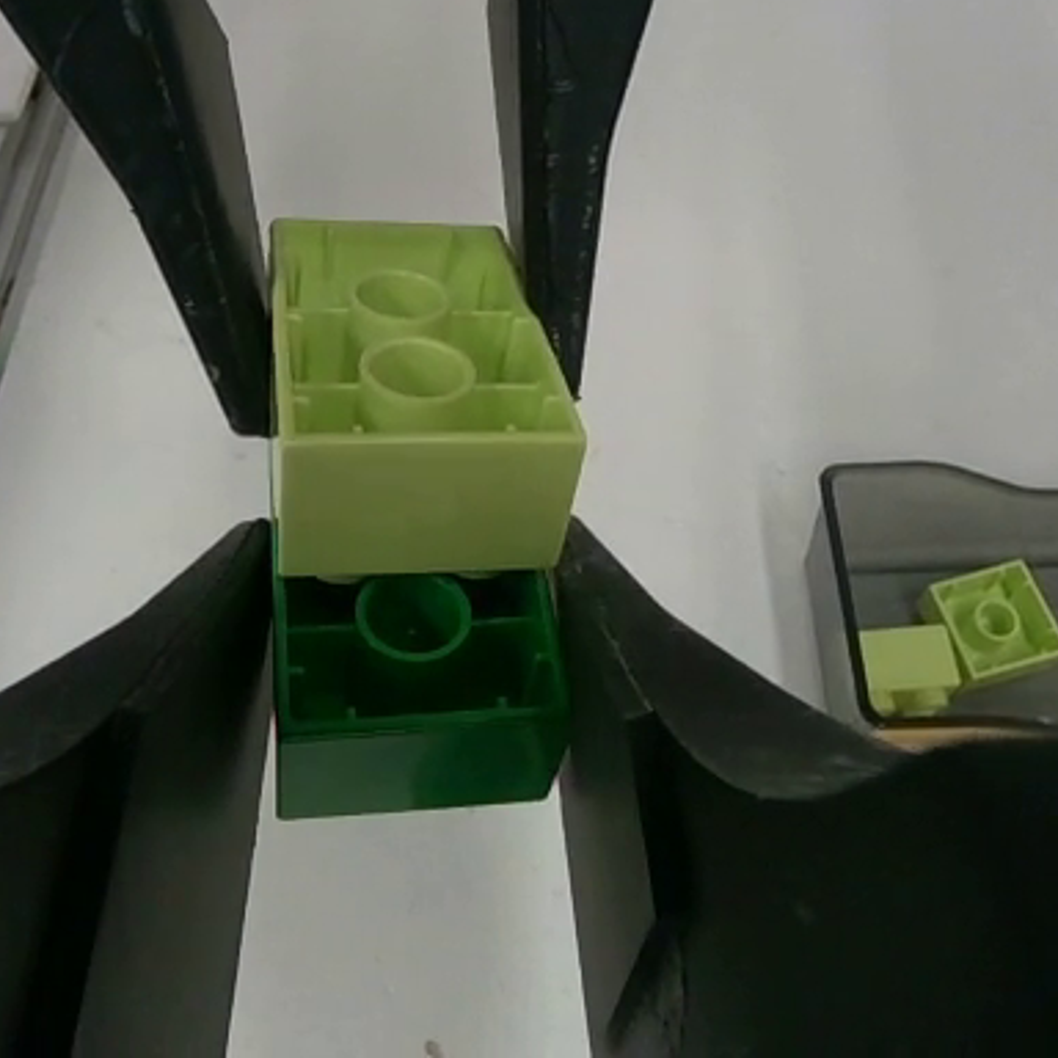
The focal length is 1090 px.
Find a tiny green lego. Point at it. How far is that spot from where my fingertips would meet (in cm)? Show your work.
Where the fingertips would meet: at (416, 545), depth ≈ 14.9 cm
Tiny green lego: at (996, 615), depth ≈ 34.8 cm
Forward = object depth - fingertip depth = 34.8 - 14.9 = 19.9 cm
Right of the fingertips ≈ 18.0 cm
Down from the fingertips ≈ 4.9 cm
Total distance = sqrt(forward^2 + right^2 + down^2) = sqrt(19.9^2 + 18.0^2 + 4.9^2) = 27.3 cm
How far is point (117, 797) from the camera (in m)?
0.07
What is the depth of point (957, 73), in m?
0.49
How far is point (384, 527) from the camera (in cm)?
11.8
